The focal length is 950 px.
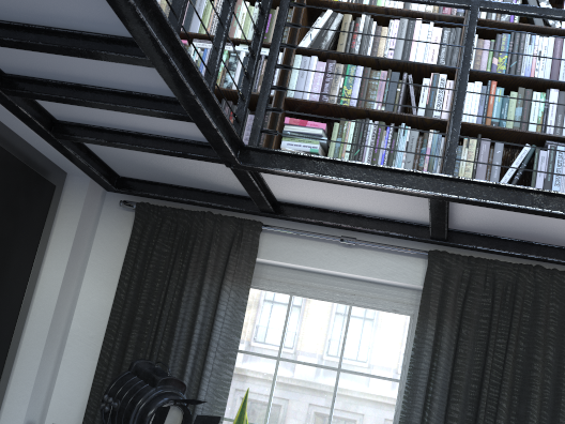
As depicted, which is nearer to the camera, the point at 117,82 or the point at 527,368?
the point at 117,82

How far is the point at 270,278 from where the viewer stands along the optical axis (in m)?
5.04

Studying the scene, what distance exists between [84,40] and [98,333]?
220 centimetres

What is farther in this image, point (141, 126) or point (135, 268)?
point (135, 268)

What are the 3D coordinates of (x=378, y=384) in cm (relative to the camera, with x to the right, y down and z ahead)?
(49, 87, 483)

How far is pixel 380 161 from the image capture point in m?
4.71

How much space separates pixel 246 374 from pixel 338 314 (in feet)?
1.84

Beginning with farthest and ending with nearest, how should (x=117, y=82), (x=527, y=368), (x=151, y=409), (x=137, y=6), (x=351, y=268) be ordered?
(x=351, y=268)
(x=527, y=368)
(x=151, y=409)
(x=117, y=82)
(x=137, y=6)

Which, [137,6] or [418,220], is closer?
[137,6]

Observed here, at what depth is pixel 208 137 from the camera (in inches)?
148

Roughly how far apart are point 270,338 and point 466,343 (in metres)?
1.03

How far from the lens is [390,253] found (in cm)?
484

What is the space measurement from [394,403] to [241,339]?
2.79 ft

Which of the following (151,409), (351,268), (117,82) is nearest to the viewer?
(117,82)

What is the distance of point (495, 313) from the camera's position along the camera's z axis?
180 inches

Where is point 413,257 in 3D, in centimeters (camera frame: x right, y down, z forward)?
(67, 23, 482)

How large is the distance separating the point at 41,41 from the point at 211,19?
1.97 meters

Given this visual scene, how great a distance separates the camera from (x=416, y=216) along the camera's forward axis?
4652mm

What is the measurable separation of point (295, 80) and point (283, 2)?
0.68m

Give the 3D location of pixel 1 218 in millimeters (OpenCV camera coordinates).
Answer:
(-1261, 28, 4348)

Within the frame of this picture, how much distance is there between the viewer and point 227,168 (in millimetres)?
4492

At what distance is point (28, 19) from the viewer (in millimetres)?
3138

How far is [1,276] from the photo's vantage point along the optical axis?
4.44m
